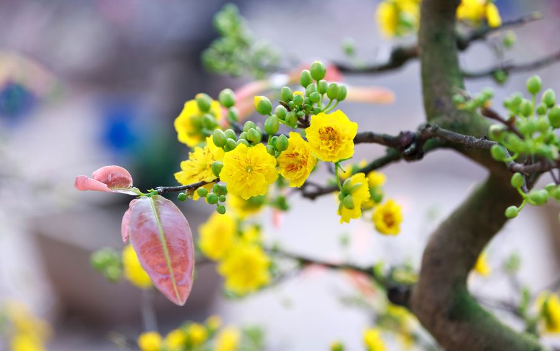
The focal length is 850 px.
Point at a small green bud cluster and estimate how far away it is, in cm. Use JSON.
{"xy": [302, 100], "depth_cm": 42.8}
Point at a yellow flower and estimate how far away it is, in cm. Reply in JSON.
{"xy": [200, 165], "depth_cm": 43.9}
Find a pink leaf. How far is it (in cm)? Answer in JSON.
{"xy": [163, 246], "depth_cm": 42.2}
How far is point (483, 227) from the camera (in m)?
0.530
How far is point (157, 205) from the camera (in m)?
0.426
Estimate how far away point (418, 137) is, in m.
0.462
